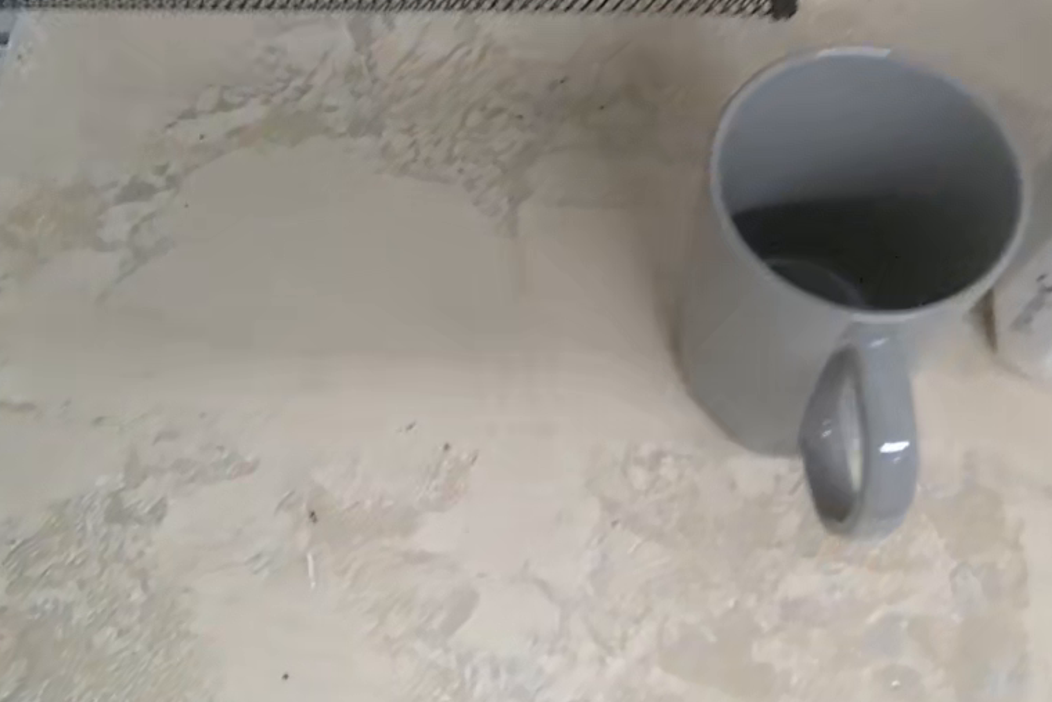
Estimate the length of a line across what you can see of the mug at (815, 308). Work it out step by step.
Real span ≈ 12.5 cm
Edge pixels: (759, 452), (913, 65)
Apparent span = √((913 - 759)² + (452 - 65)²) = 417 px
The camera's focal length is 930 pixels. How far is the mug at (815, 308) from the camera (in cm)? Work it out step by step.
Distance from the camera = focal length × real span / apparent span = 930 × 12.5 / 417 = 27.9 cm
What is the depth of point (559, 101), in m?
0.405
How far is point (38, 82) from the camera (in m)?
0.445
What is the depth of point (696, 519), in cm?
32.5
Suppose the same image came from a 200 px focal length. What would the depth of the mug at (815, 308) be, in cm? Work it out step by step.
Distance from the camera = focal length × real span / apparent span = 200 × 12.5 / 417 = 6.0 cm
